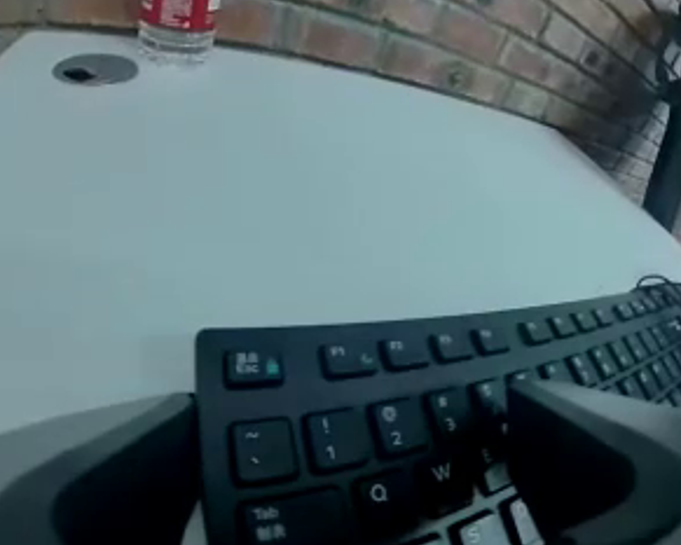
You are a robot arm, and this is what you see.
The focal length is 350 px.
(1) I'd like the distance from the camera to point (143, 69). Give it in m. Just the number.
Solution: 0.236
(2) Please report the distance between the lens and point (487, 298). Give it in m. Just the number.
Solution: 0.189
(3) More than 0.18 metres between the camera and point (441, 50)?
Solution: Yes.
